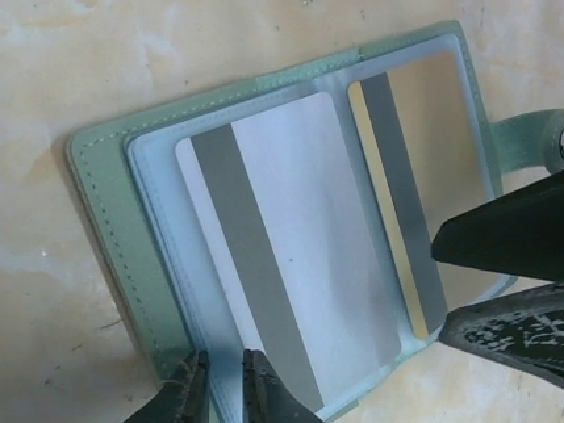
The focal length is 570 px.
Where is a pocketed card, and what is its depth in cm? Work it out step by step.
Pixel: (282, 210)
Endpoints: (250, 116), (350, 397)
Span in the image = √((350 − 250)² + (397 − 116)²) = 298 px
Real span ≈ 9.0 cm
Distance = focal length × real span / span in the image = 570 × 9.0 / 298 = 17.2 cm
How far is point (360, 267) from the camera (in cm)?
17.8
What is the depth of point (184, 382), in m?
0.12
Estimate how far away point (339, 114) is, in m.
0.17
